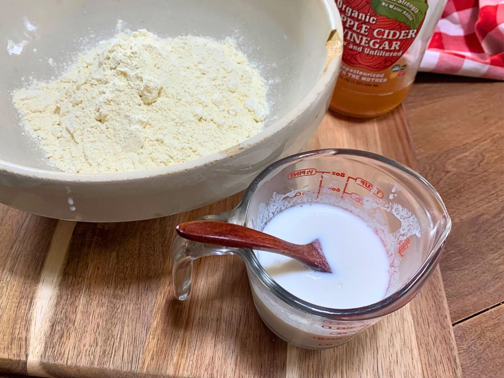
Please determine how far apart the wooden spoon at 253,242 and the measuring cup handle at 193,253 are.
approx. 29 millimeters

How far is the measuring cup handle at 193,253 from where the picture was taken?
approx. 277 millimeters

